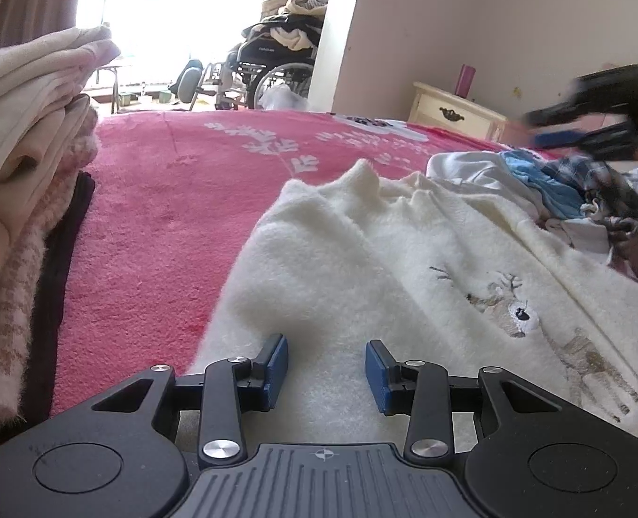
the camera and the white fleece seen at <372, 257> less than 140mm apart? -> No
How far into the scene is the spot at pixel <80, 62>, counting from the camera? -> The distance from the camera to the spot at pixel <80, 62> is 165mm.
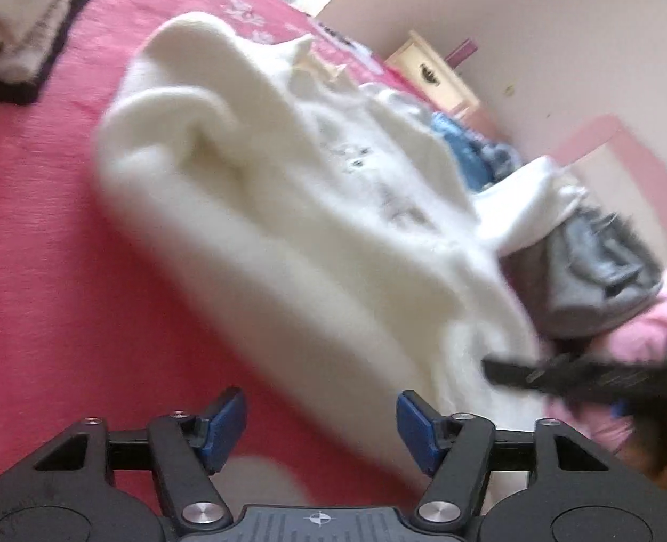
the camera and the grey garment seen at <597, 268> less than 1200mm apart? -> Yes
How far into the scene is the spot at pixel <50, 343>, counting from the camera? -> The distance from the camera to the spot at pixel <50, 343> is 134mm.
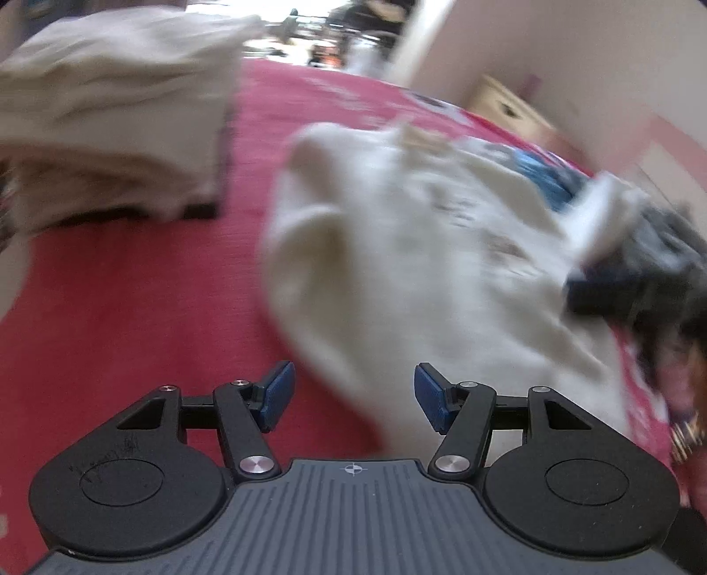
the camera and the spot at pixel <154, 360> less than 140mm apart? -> No
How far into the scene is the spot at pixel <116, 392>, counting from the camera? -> The distance from the camera to the spot at pixel <116, 392> is 163mm.
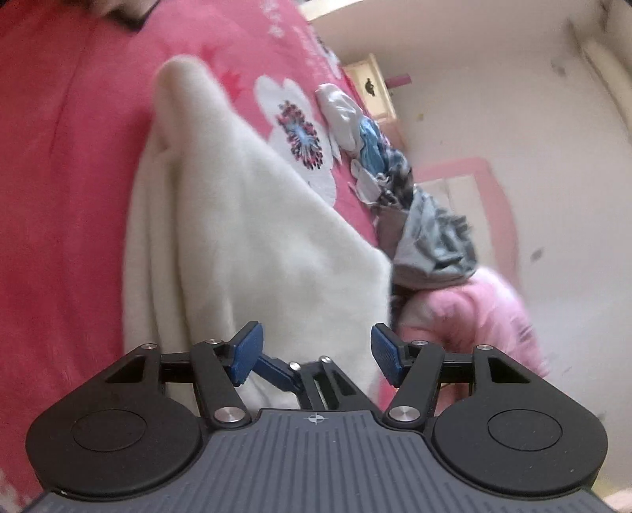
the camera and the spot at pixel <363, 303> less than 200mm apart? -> No
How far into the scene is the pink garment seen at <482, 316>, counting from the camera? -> The distance from the camera to the pink garment seen at <482, 316> is 602mm.
